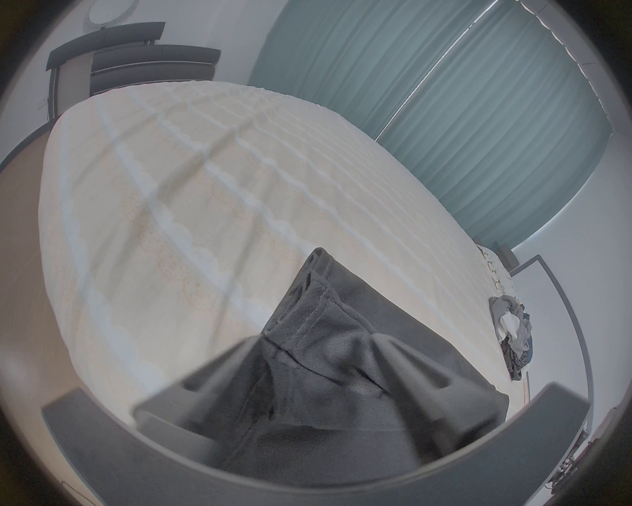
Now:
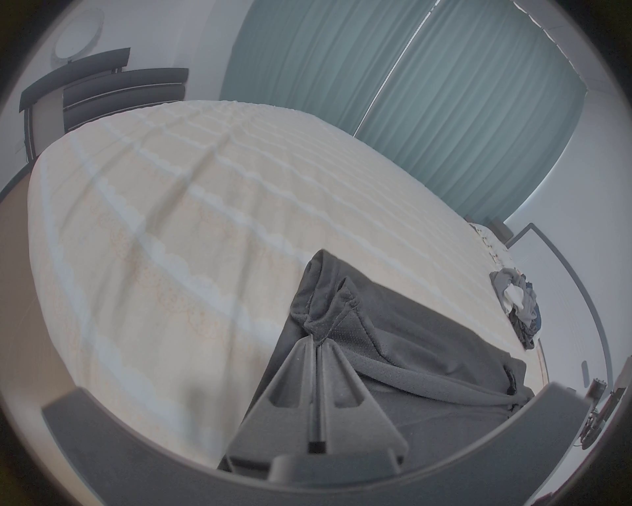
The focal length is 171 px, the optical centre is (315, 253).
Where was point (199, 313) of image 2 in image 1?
[195, 283]
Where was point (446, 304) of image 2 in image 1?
[440, 319]
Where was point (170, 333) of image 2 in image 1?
[163, 298]
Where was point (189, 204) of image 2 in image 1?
[202, 179]
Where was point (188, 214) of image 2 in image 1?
[200, 189]
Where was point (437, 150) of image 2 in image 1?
[456, 167]
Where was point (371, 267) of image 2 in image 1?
[371, 268]
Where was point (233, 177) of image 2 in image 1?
[250, 160]
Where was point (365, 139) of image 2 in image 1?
[386, 145]
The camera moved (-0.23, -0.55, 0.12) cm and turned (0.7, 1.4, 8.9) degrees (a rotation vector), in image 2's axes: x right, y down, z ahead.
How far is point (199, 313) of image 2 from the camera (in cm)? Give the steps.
Same point in image 1: (195, 283)
Lens distortion: too large to triangulate
Depth by eye: about 9.5 cm
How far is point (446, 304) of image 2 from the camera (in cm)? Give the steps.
Same point in image 1: (440, 319)
Lens distortion: too large to triangulate
Depth by eye: about 21.9 cm
